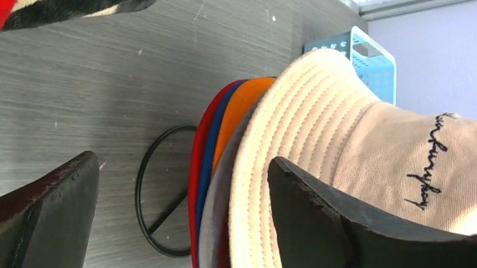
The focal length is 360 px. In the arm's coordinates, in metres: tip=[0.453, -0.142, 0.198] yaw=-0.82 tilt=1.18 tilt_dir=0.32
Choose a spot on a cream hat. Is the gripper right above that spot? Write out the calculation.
Cream hat: at (444, 169)
Where the gripper would land: (19, 163)
Offset right in the image ≈ 0.129 m
Offset up in the image ≈ -0.004 m
Image right, in the arm's axes = (cos(yaw), sin(yaw)) = (cos(-0.82), sin(-0.82)) = (0.682, -0.731)
Image up, in the arm's axes = (-sin(yaw), cos(yaw)) = (0.731, 0.682)
Move = offset right × image right + offset up × image up = 0.129 × (0.682, -0.731) + (-0.004) × (0.731, 0.682) = (0.085, -0.097) m
Target = tip + move = (0.453, -0.142) + (0.085, -0.097) = (0.538, -0.239) m
Length of the move = √(0.085² + (-0.097)²) = 0.129 m
Lined up (within 0.02 m)? 0.129 ≥ 0.02, so no
